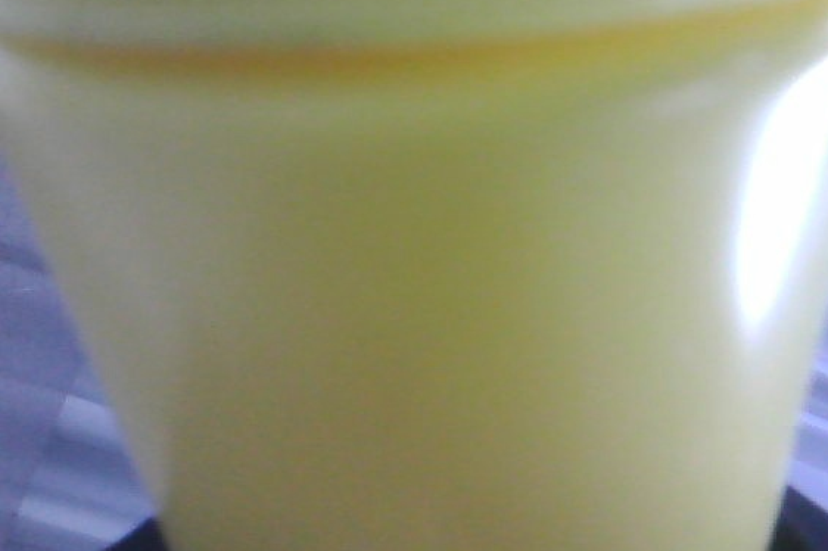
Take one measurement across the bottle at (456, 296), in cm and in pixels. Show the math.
Actual span ~ 16.2 cm
Endpoints: (69, 296), (827, 296)
Span in pixels = 827 - 69 = 758 px
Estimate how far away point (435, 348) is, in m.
0.096
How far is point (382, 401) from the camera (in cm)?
9.4
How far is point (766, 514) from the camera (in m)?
0.077
